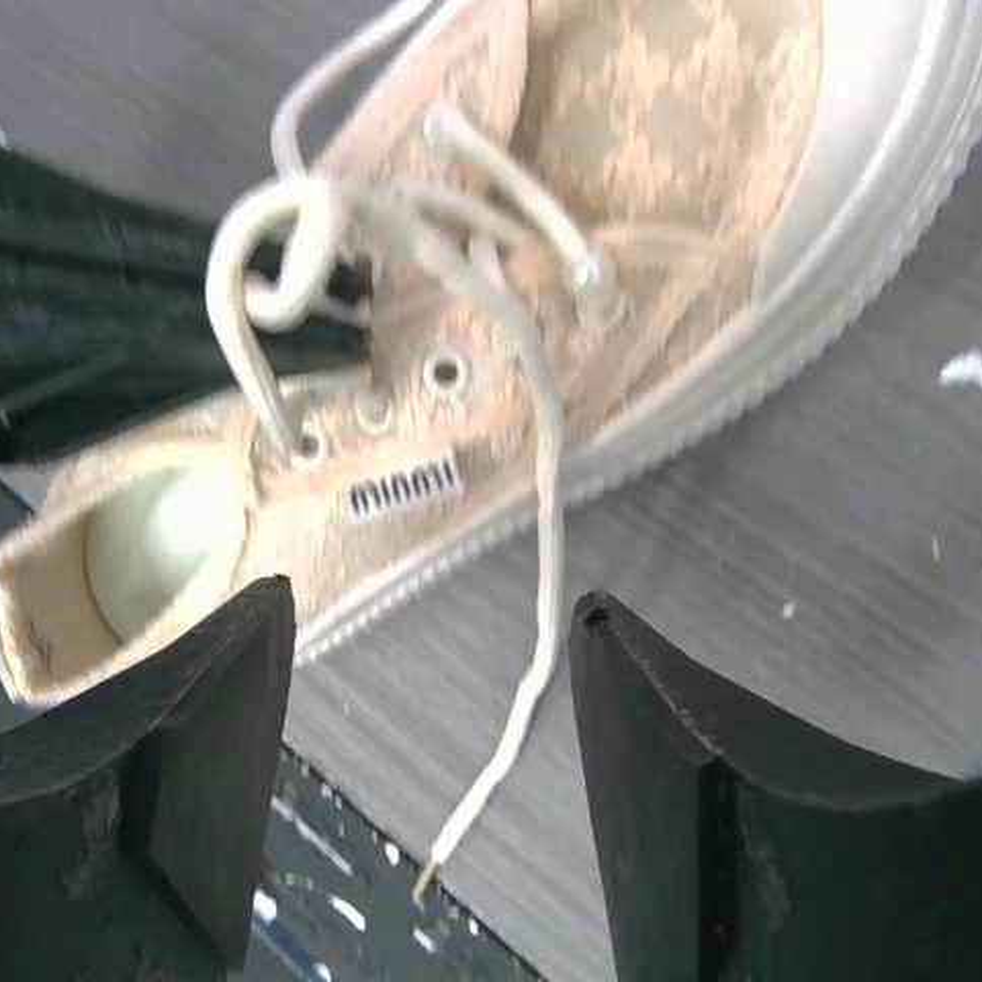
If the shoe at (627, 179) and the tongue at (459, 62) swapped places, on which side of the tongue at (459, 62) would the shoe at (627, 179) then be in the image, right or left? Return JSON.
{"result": "left"}
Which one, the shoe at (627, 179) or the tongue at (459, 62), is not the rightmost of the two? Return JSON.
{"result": "the tongue"}
